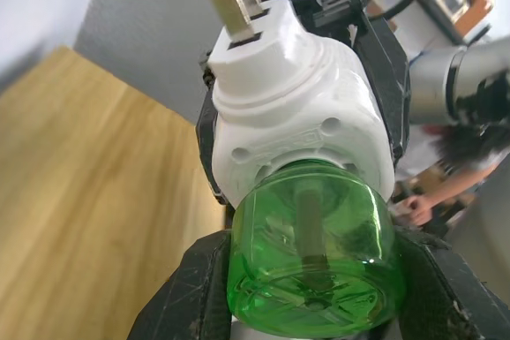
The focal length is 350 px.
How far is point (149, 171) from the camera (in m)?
0.46
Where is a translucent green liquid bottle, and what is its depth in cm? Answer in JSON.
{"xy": [314, 266], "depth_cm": 7.4}
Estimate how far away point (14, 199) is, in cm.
32.0
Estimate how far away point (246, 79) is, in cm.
8.6
